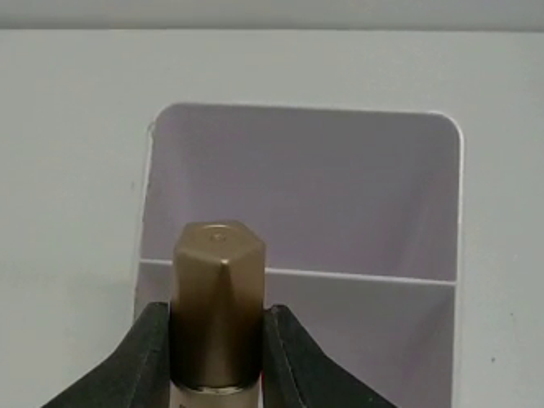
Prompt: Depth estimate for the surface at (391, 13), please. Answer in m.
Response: Around 0.437 meters

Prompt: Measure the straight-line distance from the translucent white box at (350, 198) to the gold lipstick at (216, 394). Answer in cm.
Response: Around 11.0 centimeters

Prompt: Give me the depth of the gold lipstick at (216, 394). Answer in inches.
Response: Around 5.2 inches

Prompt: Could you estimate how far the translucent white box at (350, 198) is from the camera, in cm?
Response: Around 22.6 centimeters

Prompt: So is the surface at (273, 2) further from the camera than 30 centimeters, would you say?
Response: Yes

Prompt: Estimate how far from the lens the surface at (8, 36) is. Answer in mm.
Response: Around 444 millimeters

